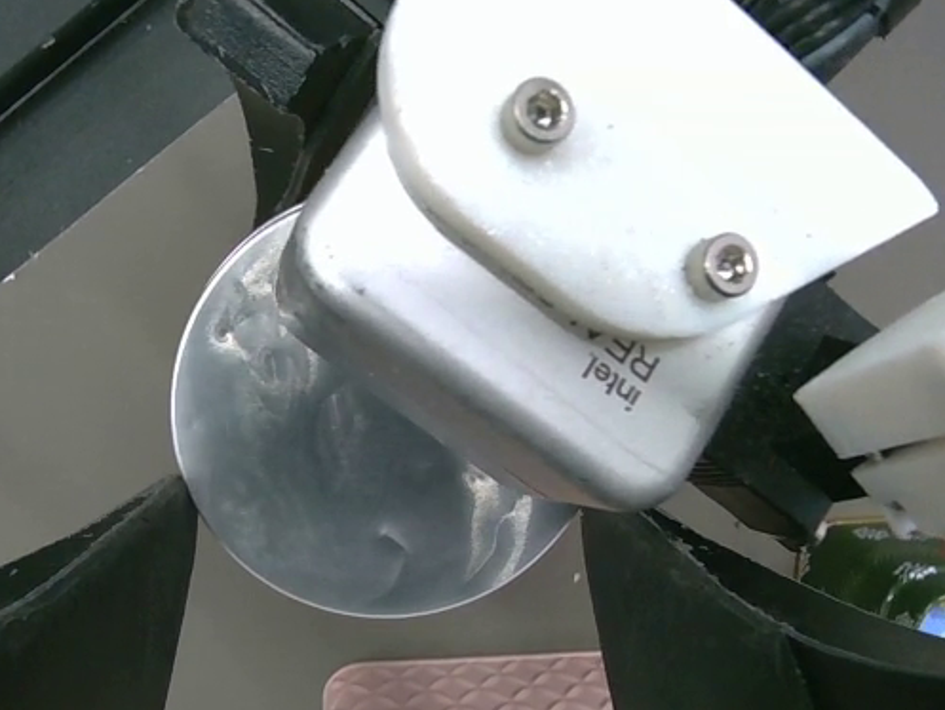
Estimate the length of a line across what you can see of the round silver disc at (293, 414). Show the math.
True size ≈ 7.6 cm
Opposite edges: (196, 310), (467, 601)
Size in pixels = √((467 - 196)² + (601 - 310)²) = 398 px
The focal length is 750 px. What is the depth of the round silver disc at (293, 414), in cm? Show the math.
Depth = focal length × true size / size in pixels = 750 × 7.6 / 398 = 14.3 cm
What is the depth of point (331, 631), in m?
0.258
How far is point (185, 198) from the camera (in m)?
0.224
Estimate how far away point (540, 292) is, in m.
0.059
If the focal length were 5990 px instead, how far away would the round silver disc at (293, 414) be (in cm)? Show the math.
Depth = focal length × true size / size in pixels = 5990 × 7.6 / 398 = 114.4 cm
